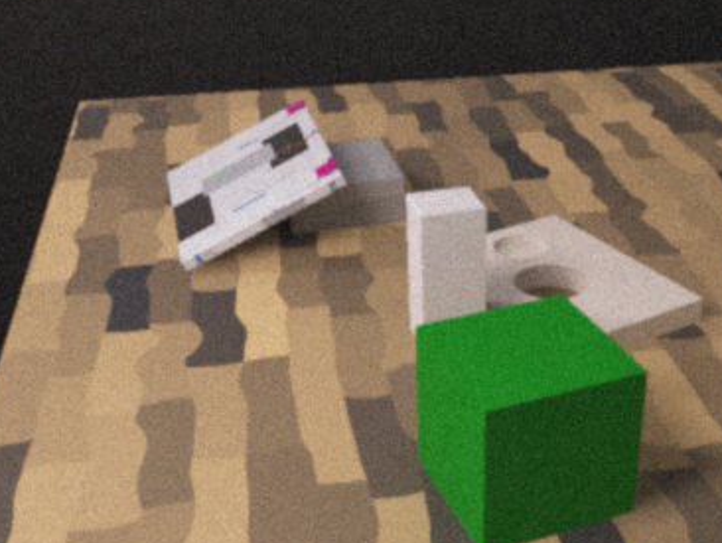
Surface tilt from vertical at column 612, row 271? 90 degrees
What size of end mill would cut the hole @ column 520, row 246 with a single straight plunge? 2.7cm
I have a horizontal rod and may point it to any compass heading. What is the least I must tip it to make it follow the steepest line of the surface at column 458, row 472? 90 degrees
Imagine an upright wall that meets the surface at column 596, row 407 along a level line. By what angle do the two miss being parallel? 0 degrees
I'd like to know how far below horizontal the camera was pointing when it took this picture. 27 degrees
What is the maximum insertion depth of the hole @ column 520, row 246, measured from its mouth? 0.5cm
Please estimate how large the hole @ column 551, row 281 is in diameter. 3.5cm
